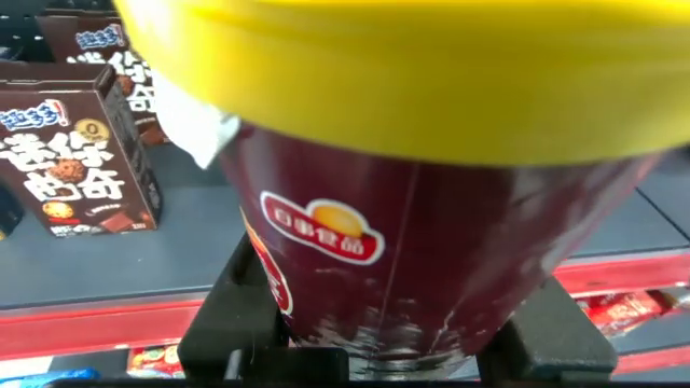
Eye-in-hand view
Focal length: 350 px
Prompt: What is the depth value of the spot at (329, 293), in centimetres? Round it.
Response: I'd estimate 6 centimetres.

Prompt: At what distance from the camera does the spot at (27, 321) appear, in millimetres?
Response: The spot at (27, 321) sits about 284 millimetres away.

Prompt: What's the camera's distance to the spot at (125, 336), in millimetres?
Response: Its depth is about 305 millimetres.

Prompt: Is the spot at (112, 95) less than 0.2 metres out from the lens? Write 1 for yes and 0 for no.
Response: 0

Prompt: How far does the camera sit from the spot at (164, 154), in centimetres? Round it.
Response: 42 centimetres.

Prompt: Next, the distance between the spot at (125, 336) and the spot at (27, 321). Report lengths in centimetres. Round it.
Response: It comes to 7 centimetres.

